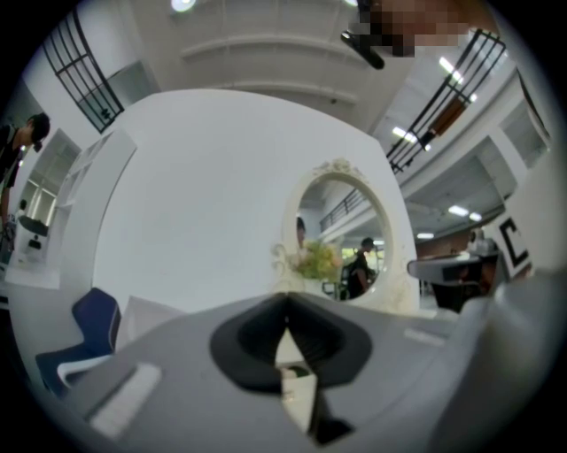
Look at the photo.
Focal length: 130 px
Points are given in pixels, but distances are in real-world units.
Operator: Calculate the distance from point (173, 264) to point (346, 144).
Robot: about 116.5 cm
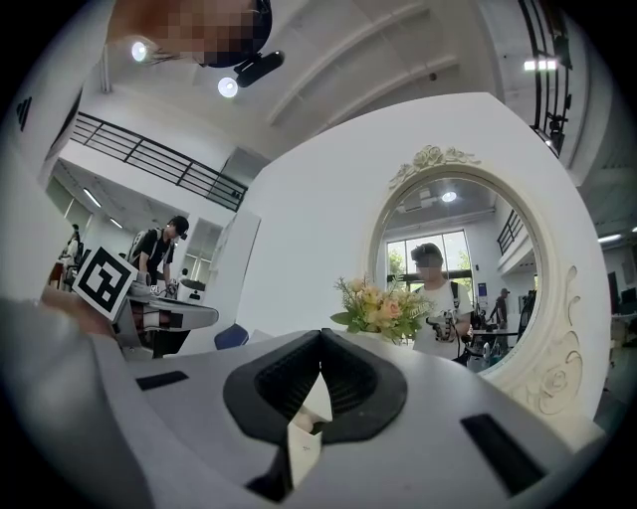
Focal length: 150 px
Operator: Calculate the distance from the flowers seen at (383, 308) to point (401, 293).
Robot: about 6.2 cm
